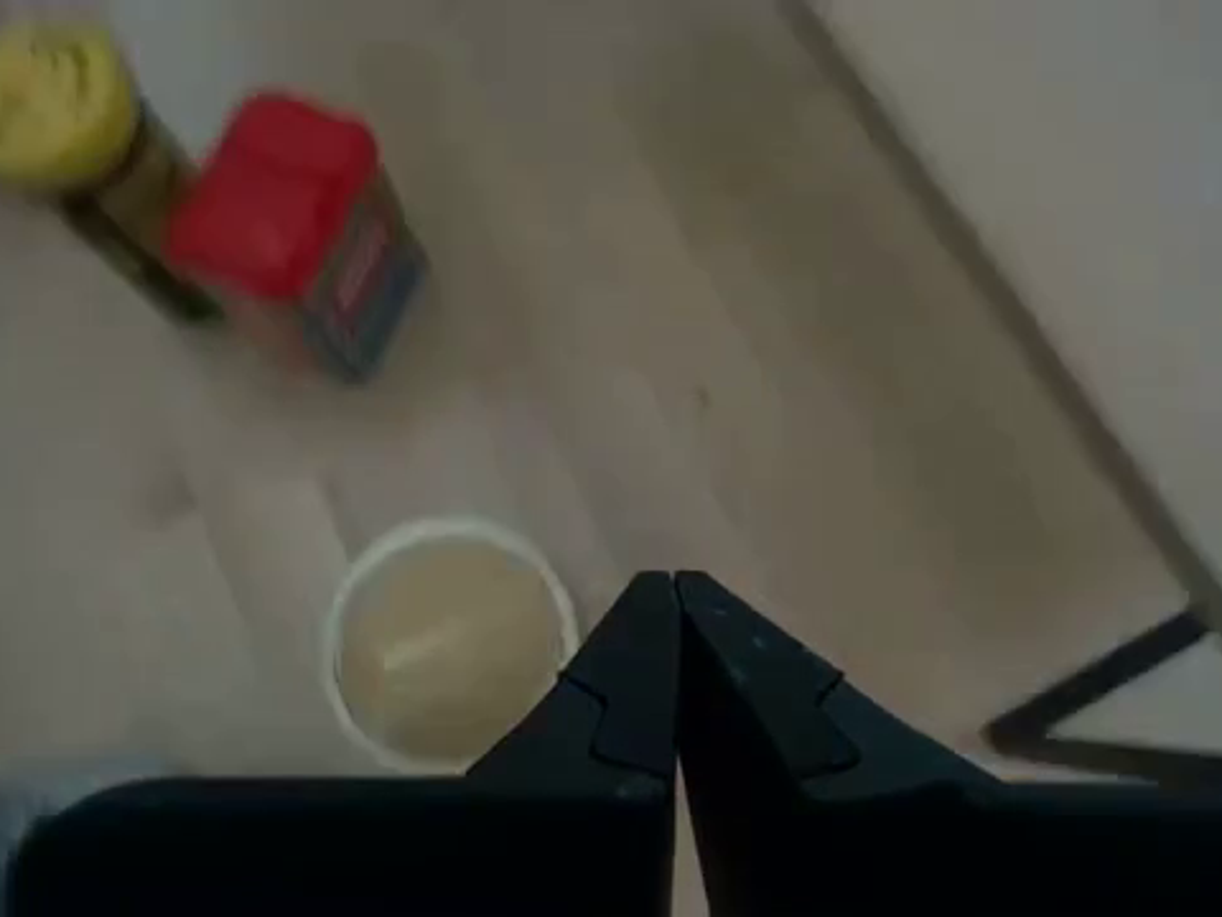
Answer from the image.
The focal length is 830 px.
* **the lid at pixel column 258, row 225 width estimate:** 4.7 cm.
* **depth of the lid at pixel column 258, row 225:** 24.5 cm.
